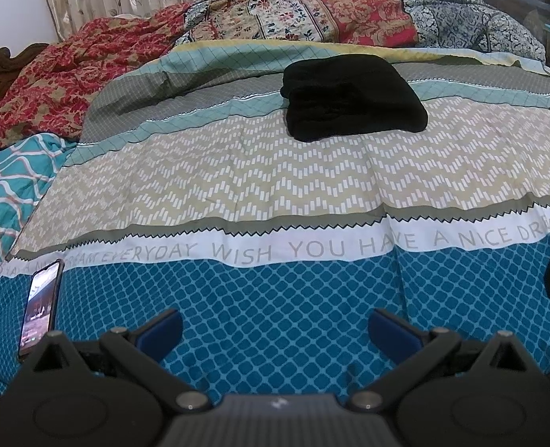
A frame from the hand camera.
camera-to-pixel [345, 18] distance: 589 mm
depth at pixel [78, 80]: 685 mm
nearest pick (pixel [375, 370], pixel [348, 144]): Pixel [375, 370]
pixel [460, 255] distance from viewpoint: 231 mm
measured depth of pixel [202, 325]: 245 mm
camera range to pixel [135, 228]: 352 mm
